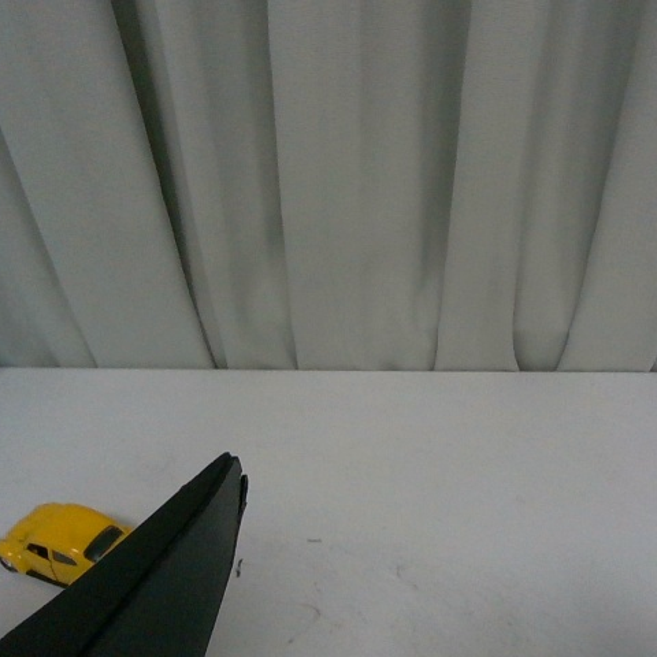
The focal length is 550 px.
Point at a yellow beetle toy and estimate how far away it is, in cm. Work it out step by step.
Pixel: (55, 541)
Edges: (21, 572), (95, 509)
Size in pixels = sqrt((95 - 21)^2 + (572 - 509)^2) = 97 px
True size: about 6.3 cm
Distance = focal length * true size / size in pixels = 550 * 6.3 / 97 = 35.7 cm
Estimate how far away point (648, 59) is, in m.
0.396
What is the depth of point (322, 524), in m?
0.420
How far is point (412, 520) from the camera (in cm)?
42.3
